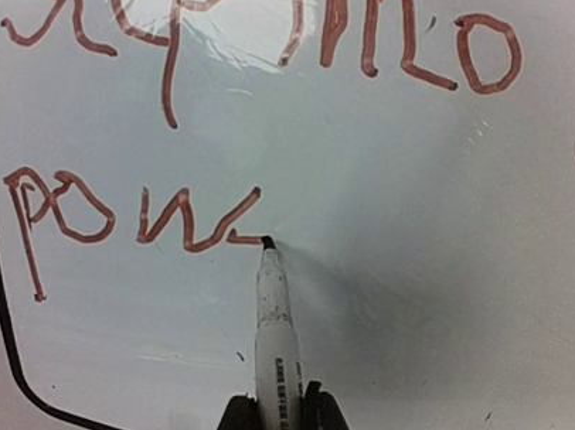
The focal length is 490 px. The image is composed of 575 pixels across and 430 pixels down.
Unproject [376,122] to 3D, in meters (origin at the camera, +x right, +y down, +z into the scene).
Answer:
(0.023, -0.024, 0.122)

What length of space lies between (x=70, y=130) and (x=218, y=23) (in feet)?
0.187

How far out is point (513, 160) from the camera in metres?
0.119

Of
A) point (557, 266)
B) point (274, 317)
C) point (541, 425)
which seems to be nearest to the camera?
point (274, 317)

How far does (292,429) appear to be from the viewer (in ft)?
0.274

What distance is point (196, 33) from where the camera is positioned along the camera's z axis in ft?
0.396

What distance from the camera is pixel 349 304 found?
0.463 feet

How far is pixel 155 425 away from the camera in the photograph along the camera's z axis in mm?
173

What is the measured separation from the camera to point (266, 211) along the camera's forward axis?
0.135 meters

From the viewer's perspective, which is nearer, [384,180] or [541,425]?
[384,180]

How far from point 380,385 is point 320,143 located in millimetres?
81

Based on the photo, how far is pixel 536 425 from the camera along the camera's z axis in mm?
149

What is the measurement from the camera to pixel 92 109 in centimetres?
13.2

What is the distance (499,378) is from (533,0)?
11.5 cm

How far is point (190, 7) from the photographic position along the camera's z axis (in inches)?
4.66

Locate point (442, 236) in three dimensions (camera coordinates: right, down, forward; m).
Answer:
(0.043, 0.006, 0.130)

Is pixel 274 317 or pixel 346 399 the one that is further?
pixel 346 399

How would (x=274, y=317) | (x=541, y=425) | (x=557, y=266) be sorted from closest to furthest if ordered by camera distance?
(x=274, y=317) < (x=557, y=266) < (x=541, y=425)

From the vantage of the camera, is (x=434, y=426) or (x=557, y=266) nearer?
(x=557, y=266)

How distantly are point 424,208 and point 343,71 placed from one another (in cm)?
4.2

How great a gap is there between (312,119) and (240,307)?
0.062 metres

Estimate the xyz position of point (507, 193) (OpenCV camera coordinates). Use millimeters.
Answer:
(60, -5, 123)

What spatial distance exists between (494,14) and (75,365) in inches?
7.19
